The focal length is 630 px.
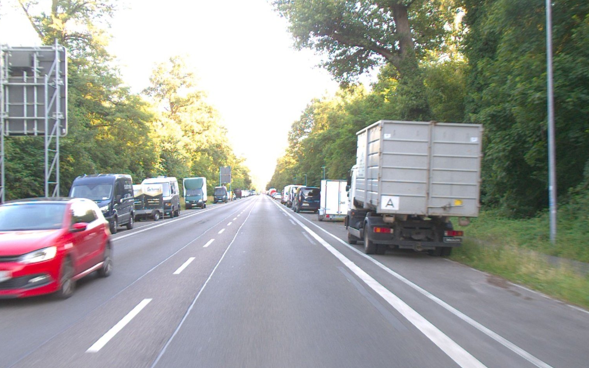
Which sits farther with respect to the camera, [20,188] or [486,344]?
[20,188]

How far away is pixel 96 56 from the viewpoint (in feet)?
176

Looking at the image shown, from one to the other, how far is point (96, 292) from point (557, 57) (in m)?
20.3

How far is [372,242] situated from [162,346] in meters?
10.4

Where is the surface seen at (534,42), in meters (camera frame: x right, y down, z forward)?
(8.87, -4.99, 23.64)

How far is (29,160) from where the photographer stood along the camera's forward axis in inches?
1413

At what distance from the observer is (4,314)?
27.3ft

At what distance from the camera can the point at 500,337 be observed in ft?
23.1

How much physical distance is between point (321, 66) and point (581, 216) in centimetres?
2158

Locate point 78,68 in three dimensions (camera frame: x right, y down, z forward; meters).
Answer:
(-17.94, -9.14, 52.00)

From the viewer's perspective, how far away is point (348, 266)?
44.3 ft

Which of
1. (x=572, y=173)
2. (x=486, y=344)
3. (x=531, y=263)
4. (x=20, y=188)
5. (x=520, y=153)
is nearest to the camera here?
(x=486, y=344)

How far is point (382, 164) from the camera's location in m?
14.6

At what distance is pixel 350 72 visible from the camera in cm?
3963

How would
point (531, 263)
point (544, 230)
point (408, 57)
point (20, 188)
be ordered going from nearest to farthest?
point (531, 263), point (544, 230), point (20, 188), point (408, 57)

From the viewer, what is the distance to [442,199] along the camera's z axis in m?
14.6

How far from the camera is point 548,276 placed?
11.9 meters

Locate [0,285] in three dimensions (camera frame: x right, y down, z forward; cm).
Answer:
(-438, 144, 923)

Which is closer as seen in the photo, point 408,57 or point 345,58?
point 408,57

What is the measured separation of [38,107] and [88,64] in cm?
3301

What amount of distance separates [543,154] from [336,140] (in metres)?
45.9

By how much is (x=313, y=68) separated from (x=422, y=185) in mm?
24445

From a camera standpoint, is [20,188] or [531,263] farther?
[20,188]
